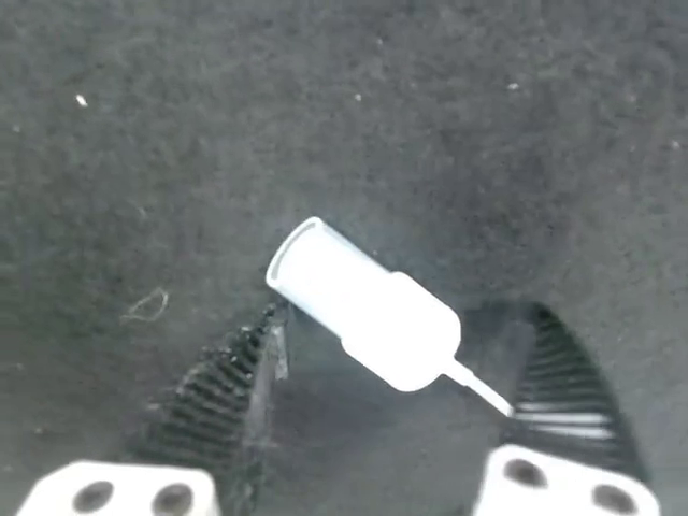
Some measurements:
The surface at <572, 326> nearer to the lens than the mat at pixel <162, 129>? No.
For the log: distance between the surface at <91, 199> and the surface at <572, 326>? 5.0 inches.
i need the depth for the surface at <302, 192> 4.2 inches.
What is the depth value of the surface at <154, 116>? 3.7 inches.
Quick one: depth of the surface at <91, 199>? 3.9 inches.
